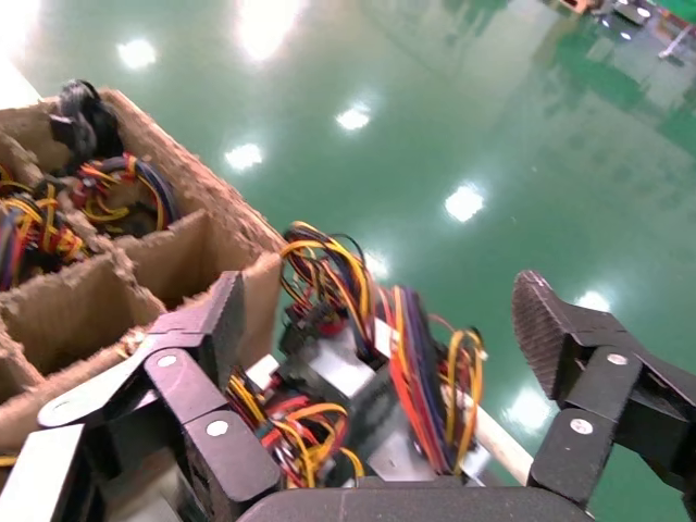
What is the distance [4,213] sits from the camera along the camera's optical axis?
14.48 inches

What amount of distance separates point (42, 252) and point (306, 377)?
8.81 inches

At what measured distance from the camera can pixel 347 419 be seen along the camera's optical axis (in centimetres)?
36.8

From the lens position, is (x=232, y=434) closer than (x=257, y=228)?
Yes

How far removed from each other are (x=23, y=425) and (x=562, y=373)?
29.0cm

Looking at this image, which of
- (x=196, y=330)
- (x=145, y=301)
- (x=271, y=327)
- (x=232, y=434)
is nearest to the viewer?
(x=232, y=434)

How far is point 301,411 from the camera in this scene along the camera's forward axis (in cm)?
32.9

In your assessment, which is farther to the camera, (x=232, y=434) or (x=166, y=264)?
(x=166, y=264)

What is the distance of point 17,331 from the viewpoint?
0.34 m

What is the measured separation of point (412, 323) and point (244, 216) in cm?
17.9

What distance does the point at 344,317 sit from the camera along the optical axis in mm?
405

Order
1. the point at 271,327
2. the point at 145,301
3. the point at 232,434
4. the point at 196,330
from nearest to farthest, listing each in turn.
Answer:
the point at 232,434
the point at 196,330
the point at 145,301
the point at 271,327

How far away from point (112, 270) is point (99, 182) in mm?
84

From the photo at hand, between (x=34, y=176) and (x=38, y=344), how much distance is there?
14.0 cm

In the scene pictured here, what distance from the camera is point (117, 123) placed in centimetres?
44.5

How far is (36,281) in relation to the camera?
0.34 meters

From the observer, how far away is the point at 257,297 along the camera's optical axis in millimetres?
396

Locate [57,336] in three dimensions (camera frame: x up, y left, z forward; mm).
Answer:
(-60, 230, 370)

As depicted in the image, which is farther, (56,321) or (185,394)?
(56,321)

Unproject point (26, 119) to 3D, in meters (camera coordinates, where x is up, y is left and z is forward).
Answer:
(0.127, 0.287, 0.419)

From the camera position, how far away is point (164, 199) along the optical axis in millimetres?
407

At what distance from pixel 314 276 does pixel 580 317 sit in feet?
1.04

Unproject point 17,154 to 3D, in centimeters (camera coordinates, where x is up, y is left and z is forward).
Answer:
(9.0, 27.9, 39.7)
